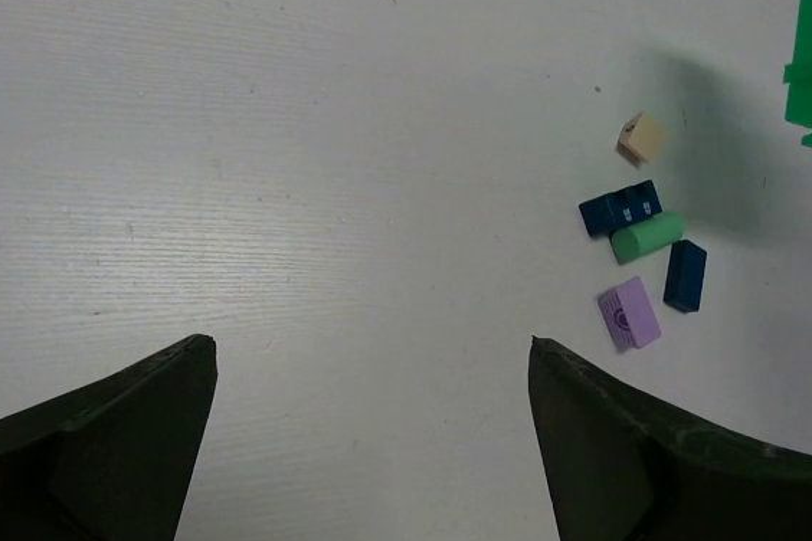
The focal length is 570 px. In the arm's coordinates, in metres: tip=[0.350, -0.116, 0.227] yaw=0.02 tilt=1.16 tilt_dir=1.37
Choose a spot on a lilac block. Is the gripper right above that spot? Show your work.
Lilac block: at (625, 305)
Going straight down, the gripper lands at: (225, 384)
Error right in the picture ≈ 0.299 m
Error up in the picture ≈ 0.067 m
Picture right, in the arm's axes = (cos(yaw), sin(yaw)) = (cos(0.02), sin(0.02)) = (1.000, 0.020)
Picture up, in the arm's axes = (-sin(yaw), cos(yaw)) = (-0.020, 1.000)
Move = error right · picture right + error up · picture up = 0.299 · (1.000, 0.020) + 0.067 · (-0.020, 1.000) = (0.298, 0.073) m
Goal = tip + move = (0.350, -0.116) + (0.298, 0.073) = (0.648, -0.043) m
Length of the move = √(0.298² + 0.073²) = 0.307 m
Lined up (within 0.02 m)? 0.307 ≥ 0.02, so no
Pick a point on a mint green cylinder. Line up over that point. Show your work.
Mint green cylinder: at (638, 241)
Going straight down, the gripper lands at: (225, 384)
Error right in the picture ≈ 0.312 m
Error up in the picture ≈ 0.120 m
Picture right, in the arm's axes = (cos(yaw), sin(yaw)) = (cos(0.02), sin(0.02)) = (1.000, 0.020)
Picture up, in the arm's axes = (-sin(yaw), cos(yaw)) = (-0.020, 1.000)
Move = error right · picture right + error up · picture up = 0.312 · (1.000, 0.020) + 0.120 · (-0.020, 1.000) = (0.310, 0.126) m
Goal = tip + move = (0.350, -0.116) + (0.310, 0.126) = (0.660, 0.010) m
Length of the move = √(0.310² + 0.126²) = 0.335 m
Lined up before the move (within 0.02 m)? 0.335 ≥ 0.02, so no
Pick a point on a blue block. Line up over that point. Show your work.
Blue block: at (686, 259)
Going straight down, the gripper lands at: (225, 384)
Error right in the picture ≈ 0.387 m
Error up in the picture ≈ 0.117 m
Picture right, in the arm's axes = (cos(yaw), sin(yaw)) = (cos(0.02), sin(0.02)) = (1.000, 0.020)
Picture up, in the arm's axes = (-sin(yaw), cos(yaw)) = (-0.020, 1.000)
Move = error right · picture right + error up · picture up = 0.387 · (1.000, 0.020) + 0.117 · (-0.020, 1.000) = (0.385, 0.125) m
Goal = tip + move = (0.350, -0.116) + (0.385, 0.125) = (0.735, 0.009) m
Length of the move = √(0.385² + 0.125²) = 0.405 m
Lined up before the move (within 0.02 m)? 0.405 ≥ 0.02, so no
